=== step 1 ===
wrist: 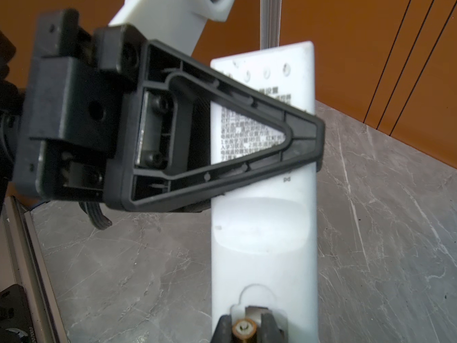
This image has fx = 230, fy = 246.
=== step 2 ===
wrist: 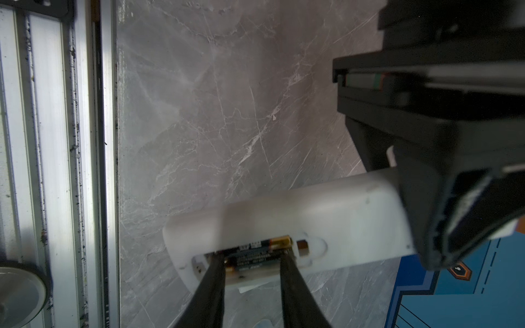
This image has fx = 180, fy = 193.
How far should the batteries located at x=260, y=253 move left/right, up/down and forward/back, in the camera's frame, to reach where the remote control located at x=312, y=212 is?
Right 2.5 cm, up 2.2 cm and back 0.8 cm.
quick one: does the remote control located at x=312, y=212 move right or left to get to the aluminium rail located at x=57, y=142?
Left.
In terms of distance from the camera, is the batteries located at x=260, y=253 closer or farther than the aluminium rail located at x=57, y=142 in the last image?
Closer.
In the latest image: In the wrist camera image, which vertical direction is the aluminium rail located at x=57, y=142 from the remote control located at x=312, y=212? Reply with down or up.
Up.
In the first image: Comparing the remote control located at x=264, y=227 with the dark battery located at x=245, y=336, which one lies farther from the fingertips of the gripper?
The remote control.
